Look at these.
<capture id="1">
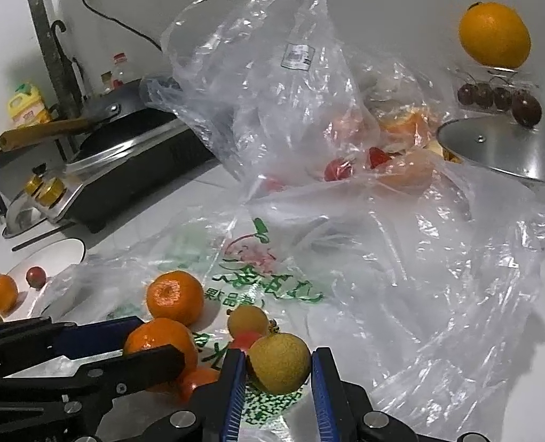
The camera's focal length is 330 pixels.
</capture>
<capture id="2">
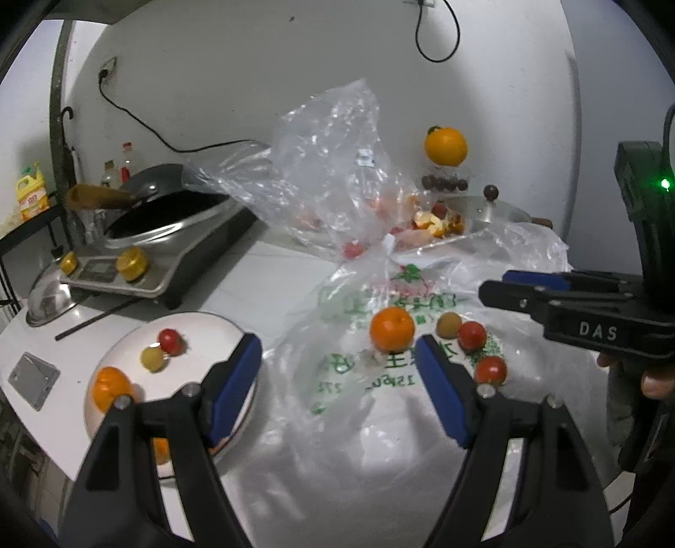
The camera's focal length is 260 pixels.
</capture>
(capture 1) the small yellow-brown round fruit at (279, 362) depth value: 10.8 cm
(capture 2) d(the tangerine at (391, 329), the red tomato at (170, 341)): 20.7 cm
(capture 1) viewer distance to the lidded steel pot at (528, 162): 20.6 cm
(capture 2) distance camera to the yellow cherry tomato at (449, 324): 22.6 cm
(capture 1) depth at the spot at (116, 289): 26.2 cm
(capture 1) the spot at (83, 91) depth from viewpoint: 102.6 cm
